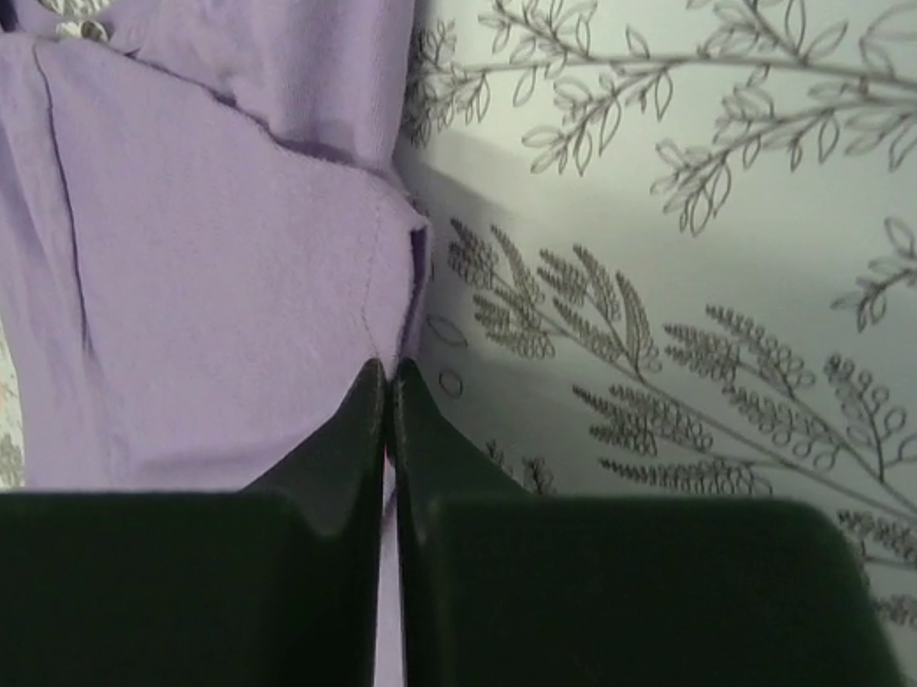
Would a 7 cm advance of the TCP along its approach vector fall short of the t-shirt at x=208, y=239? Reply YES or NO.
NO

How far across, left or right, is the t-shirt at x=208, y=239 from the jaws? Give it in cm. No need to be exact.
Probably 5 cm to the left.

